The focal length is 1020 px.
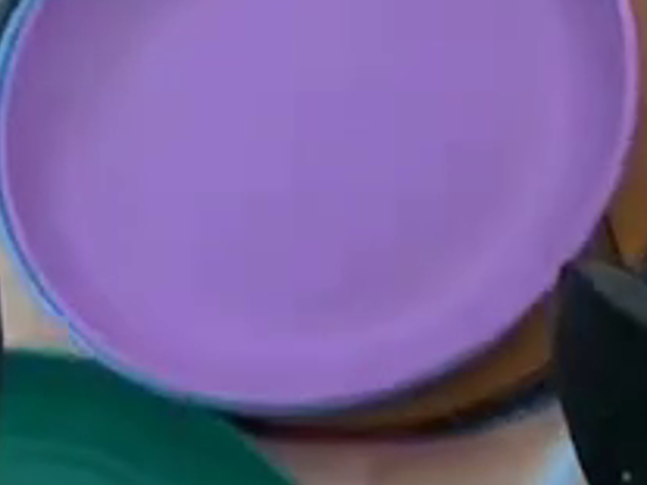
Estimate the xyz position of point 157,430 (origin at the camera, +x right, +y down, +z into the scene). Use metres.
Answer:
(-0.052, 0.058, 0.316)

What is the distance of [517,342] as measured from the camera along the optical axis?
12.05 inches

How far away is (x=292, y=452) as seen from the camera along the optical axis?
33.2cm

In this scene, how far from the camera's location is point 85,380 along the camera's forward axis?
1.041 ft

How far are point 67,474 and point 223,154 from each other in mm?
114

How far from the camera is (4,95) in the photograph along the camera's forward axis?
328mm

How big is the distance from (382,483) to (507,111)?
0.119 m

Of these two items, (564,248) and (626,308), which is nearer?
(626,308)

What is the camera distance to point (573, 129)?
29.0 cm

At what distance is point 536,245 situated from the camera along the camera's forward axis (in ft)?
0.949

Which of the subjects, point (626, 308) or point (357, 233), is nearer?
point (626, 308)

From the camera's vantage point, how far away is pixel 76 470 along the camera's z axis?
32.5cm

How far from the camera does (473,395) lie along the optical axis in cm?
30.5

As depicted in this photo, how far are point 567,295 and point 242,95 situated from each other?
24.0cm

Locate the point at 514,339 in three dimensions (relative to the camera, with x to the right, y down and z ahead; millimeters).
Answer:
(53, 27, 306)

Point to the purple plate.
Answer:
[323,89]

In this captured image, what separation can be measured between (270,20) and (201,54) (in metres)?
0.026
